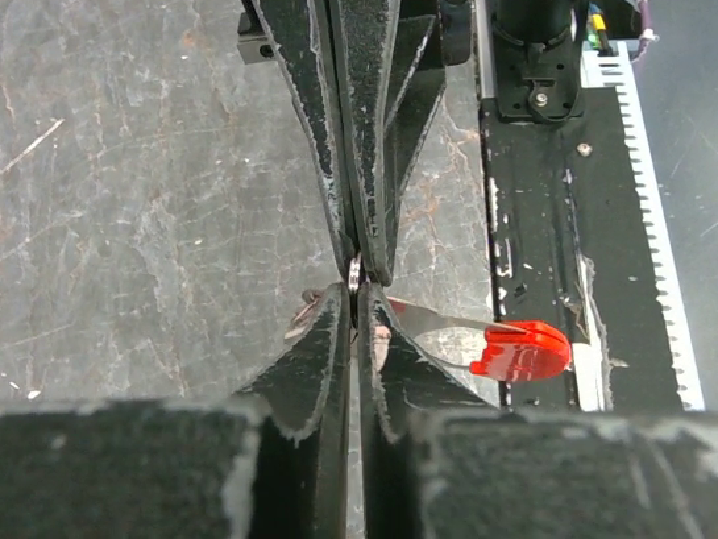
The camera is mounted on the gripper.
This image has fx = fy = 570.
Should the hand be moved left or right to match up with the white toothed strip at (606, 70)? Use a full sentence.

In the photo, the white toothed strip at (606, 70) is found to the right of the gripper.

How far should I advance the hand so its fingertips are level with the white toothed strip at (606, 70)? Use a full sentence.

For the fingertips to be even with the white toothed strip at (606, 70), the arm must advance 32.9 centimetres.

